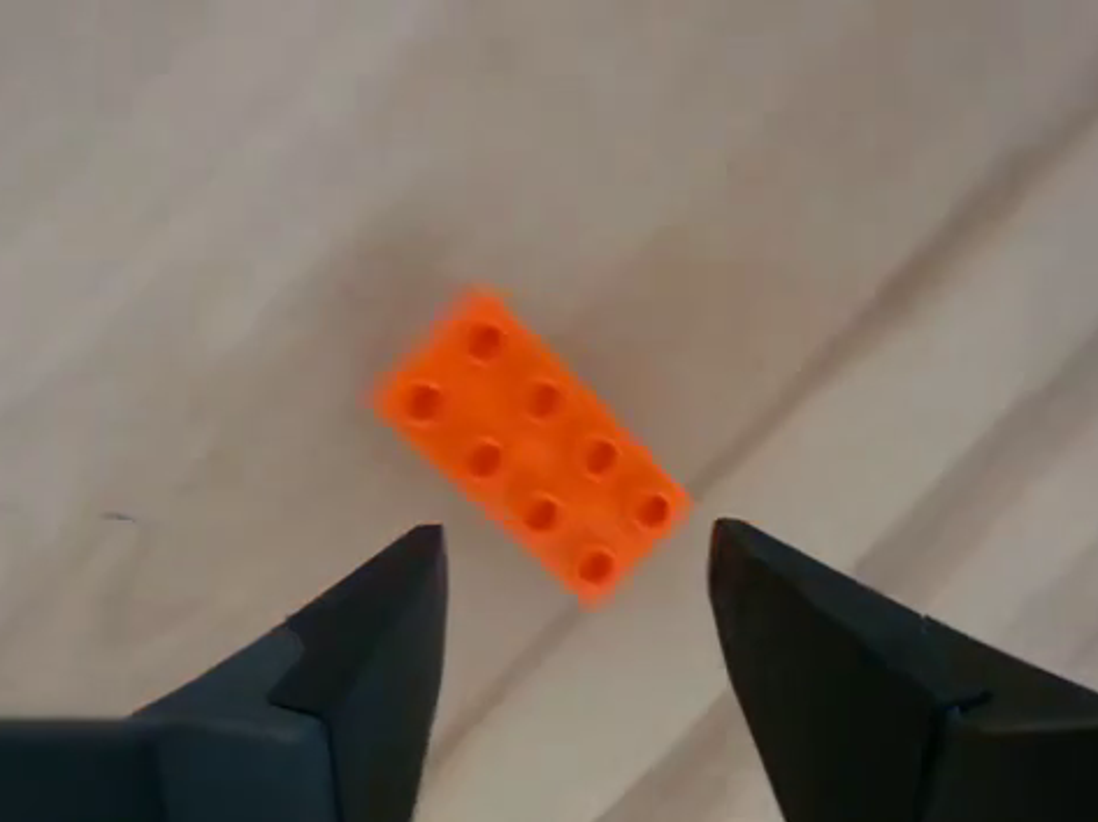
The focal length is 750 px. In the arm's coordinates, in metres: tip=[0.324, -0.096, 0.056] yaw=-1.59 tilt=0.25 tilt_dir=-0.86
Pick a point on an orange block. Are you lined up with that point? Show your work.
Orange block: at (532, 442)
Going straight down, the gripper lands at: (522, 485)
Gap right in the picture ~ 0.002 m
Gap up in the picture ~ 0.008 m
Picture right, in the arm's axes = (cos(yaw), sin(yaw)) = (cos(-1.59), sin(-1.59)) = (-0.019, -1.000)
Picture up, in the arm's axes = (-sin(yaw), cos(yaw)) = (1.000, -0.019)
Move = gap right * picture right + gap up * picture up = 0.002 * (-0.019, -1.000) + 0.008 * (1.000, -0.019) = (0.008, -0.002) m
Goal = tip + move = (0.324, -0.096) + (0.008, -0.002) = (0.332, -0.098) m
Length of the move = sqrt(0.008**2 + (-0.002)**2) = 0.008 m
Lined up (within 0.02 m)? 0.008 < 0.02, so yes
